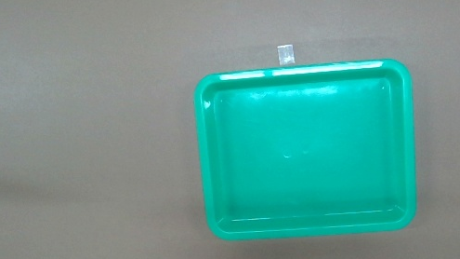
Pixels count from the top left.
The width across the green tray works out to 328 mm.
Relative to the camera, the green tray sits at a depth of 566 mm.
